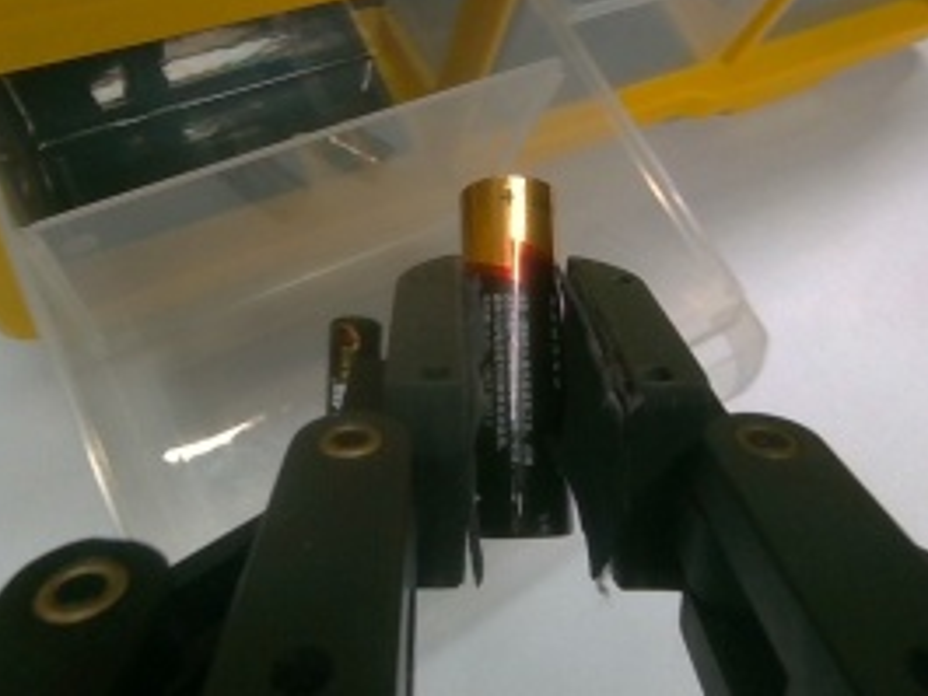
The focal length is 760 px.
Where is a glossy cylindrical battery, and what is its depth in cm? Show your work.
Position in the image: (506, 201)
Edge pixels: (505, 180), (525, 536)
Size in the image = sqrt((525 - 505)**2 + (536 - 180)**2) = 357 px
Actual size ~ 4.3 cm
Depth = focal length * actual size / size in the image = 760 * 4.3 / 357 = 9.2 cm
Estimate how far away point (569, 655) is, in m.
0.21
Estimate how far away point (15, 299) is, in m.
0.18
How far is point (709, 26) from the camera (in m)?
0.25
